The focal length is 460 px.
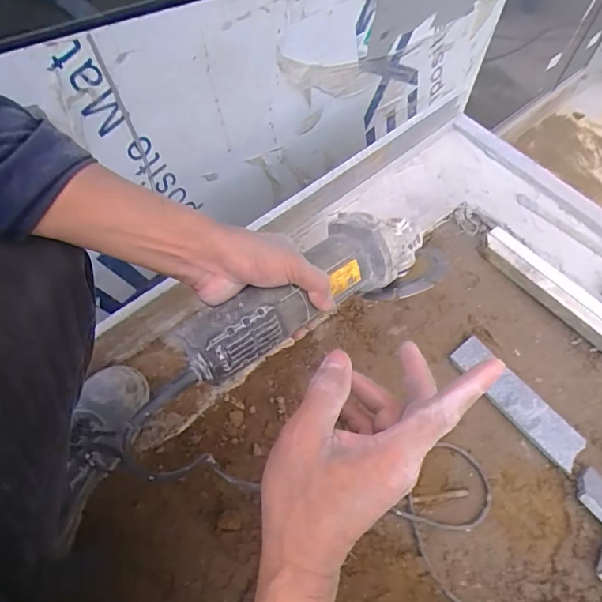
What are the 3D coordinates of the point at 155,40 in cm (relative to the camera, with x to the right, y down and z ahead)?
(-20.6, -36.8, 65.1)

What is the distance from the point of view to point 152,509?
68.4 centimetres

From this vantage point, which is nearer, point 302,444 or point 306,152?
point 302,444

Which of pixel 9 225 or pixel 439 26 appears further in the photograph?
pixel 439 26

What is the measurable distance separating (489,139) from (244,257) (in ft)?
2.896

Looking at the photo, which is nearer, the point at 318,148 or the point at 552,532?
the point at 552,532

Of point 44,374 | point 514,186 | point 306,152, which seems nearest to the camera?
point 44,374

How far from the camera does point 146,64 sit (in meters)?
0.678

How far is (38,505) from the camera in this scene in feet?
1.325

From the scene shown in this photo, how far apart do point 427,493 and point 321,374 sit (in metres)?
0.568

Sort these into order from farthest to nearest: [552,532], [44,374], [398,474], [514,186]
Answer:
[514,186]
[552,532]
[44,374]
[398,474]

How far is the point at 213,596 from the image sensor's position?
657mm

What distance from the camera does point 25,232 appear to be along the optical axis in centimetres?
32.8

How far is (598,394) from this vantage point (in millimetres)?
828

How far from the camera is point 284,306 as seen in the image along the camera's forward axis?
38.1 cm

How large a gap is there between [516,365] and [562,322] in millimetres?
124

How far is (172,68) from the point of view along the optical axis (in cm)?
69.5

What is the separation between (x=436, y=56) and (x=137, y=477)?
3.971 ft

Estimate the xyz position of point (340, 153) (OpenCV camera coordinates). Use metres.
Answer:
(0.096, -0.363, 1.137)

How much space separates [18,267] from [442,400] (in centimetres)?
29.7

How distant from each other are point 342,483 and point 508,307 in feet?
2.472

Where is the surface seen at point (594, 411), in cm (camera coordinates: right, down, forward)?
(52.2, 19.6, 82.0)

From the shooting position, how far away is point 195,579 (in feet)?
2.158
